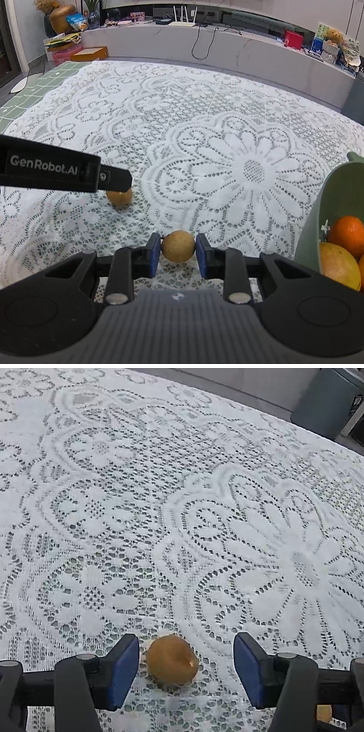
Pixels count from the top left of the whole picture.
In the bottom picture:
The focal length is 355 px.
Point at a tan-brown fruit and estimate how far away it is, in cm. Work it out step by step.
Position in the image: (172, 659)
Edges: (146, 666), (196, 656)
Size in the image = sqrt((196 - 146)**2 + (666 - 656)**2) = 51 px
Real size ~ 2.7 cm
Distance from the camera = focal length * real size / size in the image = 355 * 2.7 / 51 = 18.8 cm
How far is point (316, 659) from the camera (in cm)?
24.2
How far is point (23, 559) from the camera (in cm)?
20.3
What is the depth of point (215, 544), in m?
0.273
